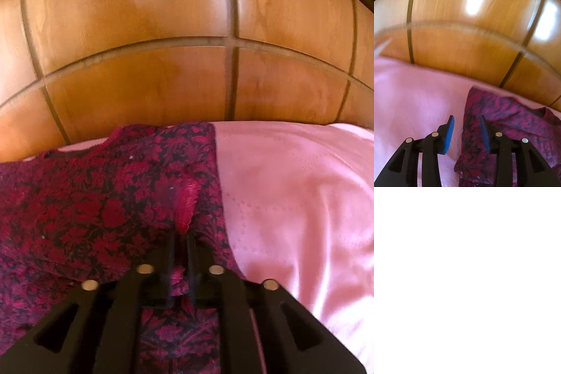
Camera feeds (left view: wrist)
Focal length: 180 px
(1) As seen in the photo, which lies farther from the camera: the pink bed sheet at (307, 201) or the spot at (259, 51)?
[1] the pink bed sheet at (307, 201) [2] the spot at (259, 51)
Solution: 2
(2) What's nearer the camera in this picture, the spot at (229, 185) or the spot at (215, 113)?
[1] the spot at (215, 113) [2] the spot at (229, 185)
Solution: 2
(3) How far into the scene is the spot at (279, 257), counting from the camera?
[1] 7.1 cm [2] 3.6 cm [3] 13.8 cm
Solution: 3
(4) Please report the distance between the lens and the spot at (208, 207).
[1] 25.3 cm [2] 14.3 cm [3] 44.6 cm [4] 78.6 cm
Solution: 2
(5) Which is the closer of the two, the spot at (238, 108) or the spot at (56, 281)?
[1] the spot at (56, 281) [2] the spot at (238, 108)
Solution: 1
